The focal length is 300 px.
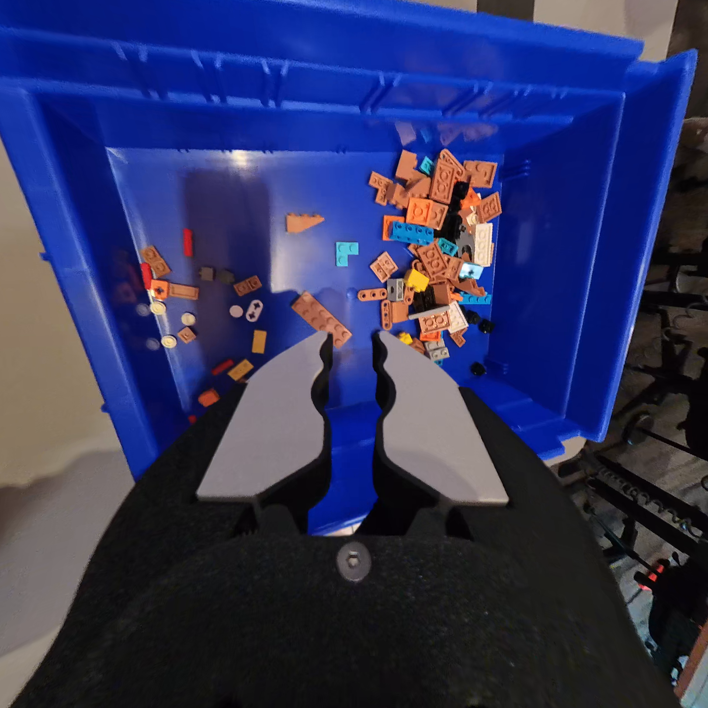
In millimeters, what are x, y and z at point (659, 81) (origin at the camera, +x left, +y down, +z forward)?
(-150, -134, 146)

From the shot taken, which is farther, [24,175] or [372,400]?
[372,400]

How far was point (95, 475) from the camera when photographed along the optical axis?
205 millimetres

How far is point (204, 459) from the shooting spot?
0.231ft

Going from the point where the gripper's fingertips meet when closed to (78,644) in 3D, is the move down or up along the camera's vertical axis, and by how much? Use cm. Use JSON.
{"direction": "down", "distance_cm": 5.1}

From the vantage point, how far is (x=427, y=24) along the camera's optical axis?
3.96 inches

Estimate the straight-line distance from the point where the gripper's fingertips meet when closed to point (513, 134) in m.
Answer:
0.175

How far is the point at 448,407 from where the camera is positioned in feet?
0.288

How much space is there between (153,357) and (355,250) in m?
0.145

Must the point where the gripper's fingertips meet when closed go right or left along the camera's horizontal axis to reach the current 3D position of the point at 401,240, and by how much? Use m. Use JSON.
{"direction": "right", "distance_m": 0.034}

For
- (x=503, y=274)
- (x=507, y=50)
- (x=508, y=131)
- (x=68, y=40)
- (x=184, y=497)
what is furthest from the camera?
(x=503, y=274)

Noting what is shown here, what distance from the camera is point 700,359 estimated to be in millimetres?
1693

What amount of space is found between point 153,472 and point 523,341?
256 mm

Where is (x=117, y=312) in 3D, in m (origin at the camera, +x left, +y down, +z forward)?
(0.116, -0.020, 0.145)

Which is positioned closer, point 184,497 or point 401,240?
point 184,497

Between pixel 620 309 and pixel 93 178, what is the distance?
294 mm

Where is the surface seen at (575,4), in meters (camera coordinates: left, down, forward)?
(-0.159, -0.251, 0.213)

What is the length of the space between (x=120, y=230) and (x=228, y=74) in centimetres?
9.9

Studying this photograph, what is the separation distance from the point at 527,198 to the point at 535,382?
0.139 metres

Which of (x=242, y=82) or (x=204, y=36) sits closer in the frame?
(x=204, y=36)

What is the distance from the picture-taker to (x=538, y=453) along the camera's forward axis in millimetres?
191

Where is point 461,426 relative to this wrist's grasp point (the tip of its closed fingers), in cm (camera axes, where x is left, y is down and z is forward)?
(-3.0, 2.8, -6.3)

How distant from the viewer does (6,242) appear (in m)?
0.157

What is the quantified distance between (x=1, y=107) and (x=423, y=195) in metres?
0.204

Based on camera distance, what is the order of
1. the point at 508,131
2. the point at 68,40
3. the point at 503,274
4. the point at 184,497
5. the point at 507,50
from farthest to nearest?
the point at 503,274 > the point at 508,131 > the point at 507,50 > the point at 68,40 > the point at 184,497

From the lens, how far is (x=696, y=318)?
179.5cm

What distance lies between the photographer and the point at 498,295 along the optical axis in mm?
256
